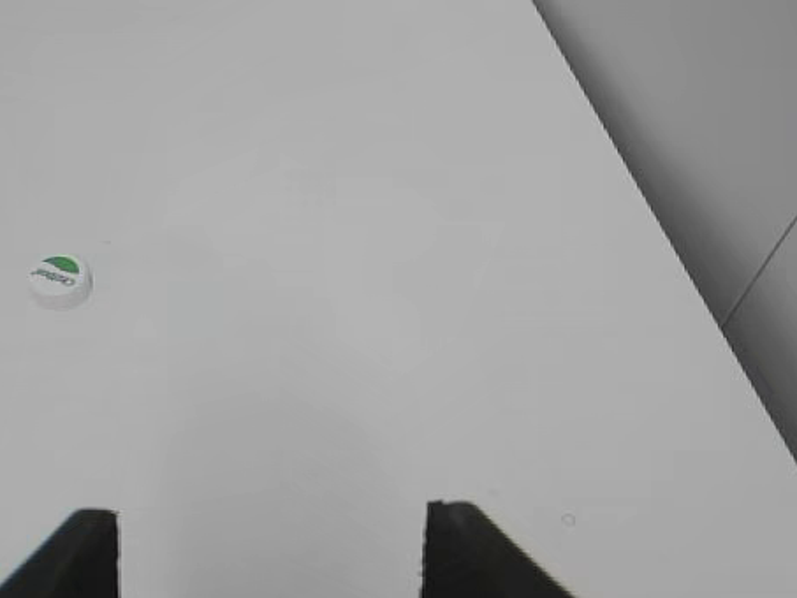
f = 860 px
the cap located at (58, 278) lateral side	left
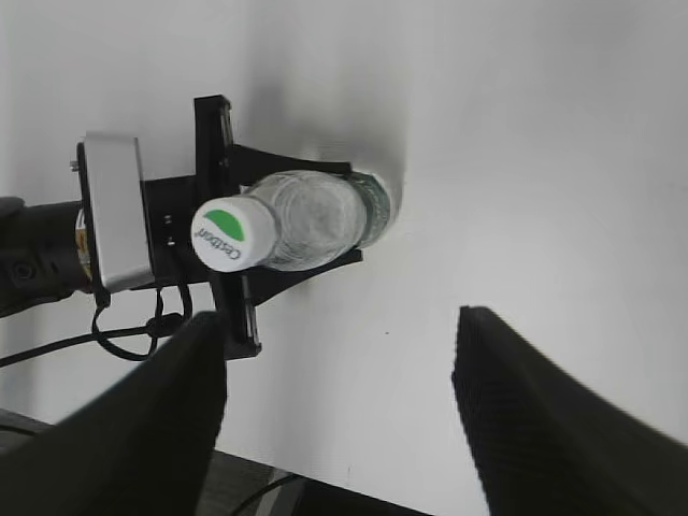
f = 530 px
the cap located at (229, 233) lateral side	left
